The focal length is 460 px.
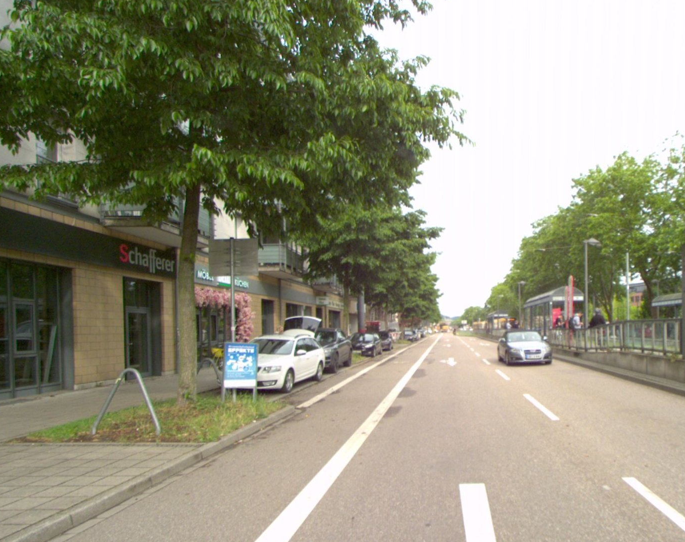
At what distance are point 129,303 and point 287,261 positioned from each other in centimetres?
758

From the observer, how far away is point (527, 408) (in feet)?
27.5

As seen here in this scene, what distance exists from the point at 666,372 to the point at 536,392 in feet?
10.2

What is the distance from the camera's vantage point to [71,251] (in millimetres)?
12593

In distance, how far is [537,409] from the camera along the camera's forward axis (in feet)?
26.8

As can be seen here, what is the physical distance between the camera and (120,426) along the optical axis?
27.3 ft

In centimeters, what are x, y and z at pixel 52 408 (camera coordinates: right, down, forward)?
(-585, 295, 1086)

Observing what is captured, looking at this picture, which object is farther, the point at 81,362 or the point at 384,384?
the point at 384,384

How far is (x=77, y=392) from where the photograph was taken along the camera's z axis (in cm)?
1247

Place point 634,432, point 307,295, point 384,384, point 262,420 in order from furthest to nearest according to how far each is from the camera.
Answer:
1. point 307,295
2. point 384,384
3. point 262,420
4. point 634,432

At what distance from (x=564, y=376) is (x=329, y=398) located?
7306 mm

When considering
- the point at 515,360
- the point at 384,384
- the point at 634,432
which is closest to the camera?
the point at 634,432

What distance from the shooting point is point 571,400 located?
8.88 m

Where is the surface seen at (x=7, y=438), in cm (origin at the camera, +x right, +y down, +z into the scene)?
(-489, 260, 793)

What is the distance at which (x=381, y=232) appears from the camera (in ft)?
68.6

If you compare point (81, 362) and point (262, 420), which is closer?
point (262, 420)

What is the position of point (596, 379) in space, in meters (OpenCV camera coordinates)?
(7.36, 3.06, 11.70)

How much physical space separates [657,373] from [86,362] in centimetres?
1422

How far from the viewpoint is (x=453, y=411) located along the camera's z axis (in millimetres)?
8807

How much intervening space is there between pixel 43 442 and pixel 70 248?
6.29 meters

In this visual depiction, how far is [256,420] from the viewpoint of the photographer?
27.6ft

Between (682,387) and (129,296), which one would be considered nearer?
(682,387)

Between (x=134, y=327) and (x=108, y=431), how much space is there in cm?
949
